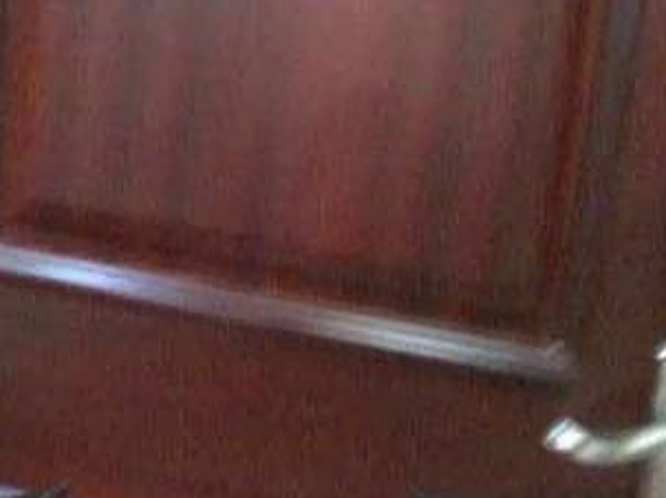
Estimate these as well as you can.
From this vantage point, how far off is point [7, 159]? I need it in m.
0.512 meters

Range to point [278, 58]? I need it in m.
0.528 meters

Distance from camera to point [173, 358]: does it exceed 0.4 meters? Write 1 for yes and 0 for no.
1

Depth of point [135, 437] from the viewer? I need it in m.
0.533 meters

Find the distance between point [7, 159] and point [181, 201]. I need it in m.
0.135 meters

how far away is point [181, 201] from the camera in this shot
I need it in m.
0.527 meters

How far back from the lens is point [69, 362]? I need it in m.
0.525 meters

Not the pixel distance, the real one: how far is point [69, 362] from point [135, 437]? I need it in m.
0.067 meters

